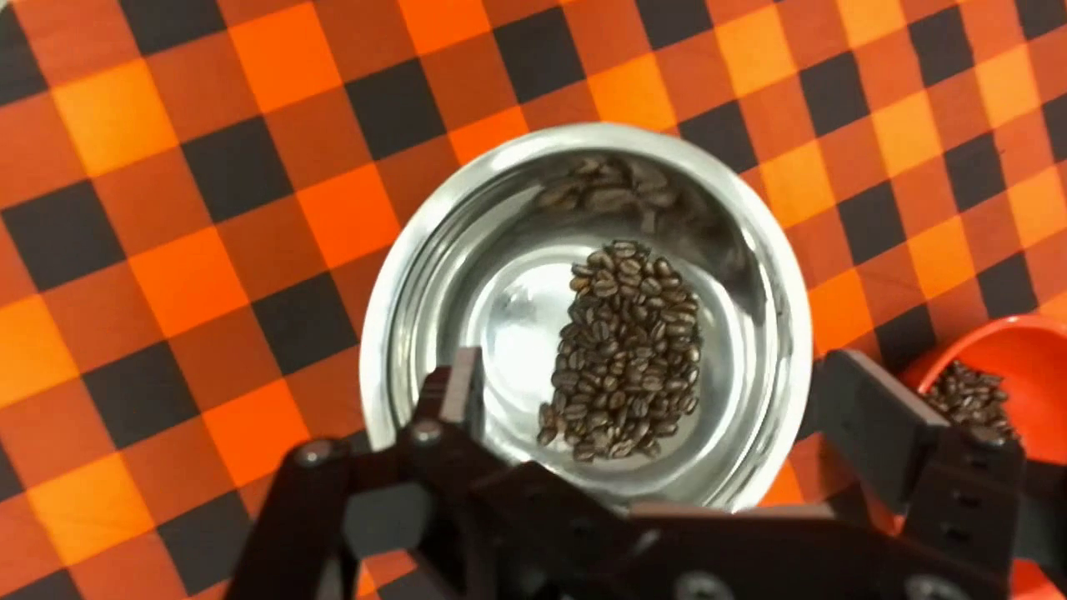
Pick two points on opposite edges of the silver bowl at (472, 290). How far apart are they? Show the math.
Physical span ≈ 19.3 cm
Edges: (386, 260), (810, 360)
Span in pixels = sqrt((810 - 386)^2 + (360 - 260)^2) = 436 px
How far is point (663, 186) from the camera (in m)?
0.278
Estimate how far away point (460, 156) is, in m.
0.313
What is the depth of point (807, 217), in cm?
35.6
